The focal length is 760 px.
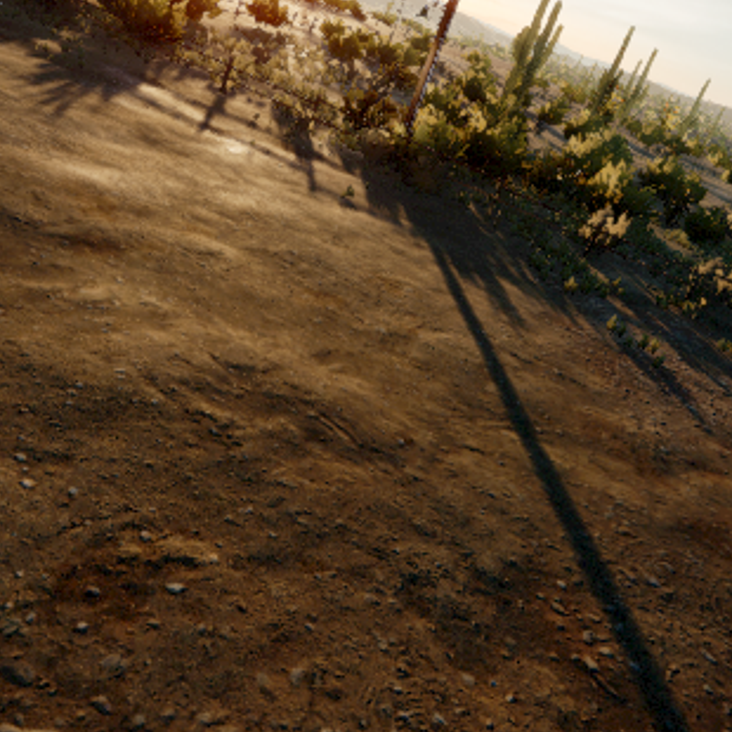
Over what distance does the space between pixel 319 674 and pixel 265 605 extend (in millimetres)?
570

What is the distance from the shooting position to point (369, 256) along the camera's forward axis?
11.7 m

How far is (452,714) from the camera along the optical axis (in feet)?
14.9

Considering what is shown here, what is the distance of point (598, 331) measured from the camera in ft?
41.6

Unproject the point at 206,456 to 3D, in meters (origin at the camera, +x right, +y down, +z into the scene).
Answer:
(-1.24, 0.70, 5.83)

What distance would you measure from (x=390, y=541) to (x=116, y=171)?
7.47 m

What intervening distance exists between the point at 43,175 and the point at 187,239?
6.52 ft

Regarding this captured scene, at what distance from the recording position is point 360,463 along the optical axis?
21.4ft

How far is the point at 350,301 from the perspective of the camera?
9766 millimetres

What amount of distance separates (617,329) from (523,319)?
239 cm

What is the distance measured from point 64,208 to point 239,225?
8.55 feet

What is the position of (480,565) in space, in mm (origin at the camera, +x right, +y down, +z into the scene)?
(884, 1543, 5877)

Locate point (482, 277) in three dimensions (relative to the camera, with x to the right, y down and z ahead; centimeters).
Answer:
(201, -153, 1308)

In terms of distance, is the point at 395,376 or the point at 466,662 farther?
the point at 395,376

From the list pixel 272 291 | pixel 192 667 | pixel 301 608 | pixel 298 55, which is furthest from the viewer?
pixel 298 55

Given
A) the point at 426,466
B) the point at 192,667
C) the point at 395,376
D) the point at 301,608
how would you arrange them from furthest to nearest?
the point at 395,376 > the point at 426,466 > the point at 301,608 > the point at 192,667

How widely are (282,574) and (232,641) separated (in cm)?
70

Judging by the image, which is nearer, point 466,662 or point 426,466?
point 466,662

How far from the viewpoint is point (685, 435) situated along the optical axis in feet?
32.9

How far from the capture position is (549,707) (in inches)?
191

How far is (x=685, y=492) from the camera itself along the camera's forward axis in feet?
27.8

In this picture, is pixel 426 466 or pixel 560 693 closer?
pixel 560 693

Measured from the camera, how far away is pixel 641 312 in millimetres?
14973
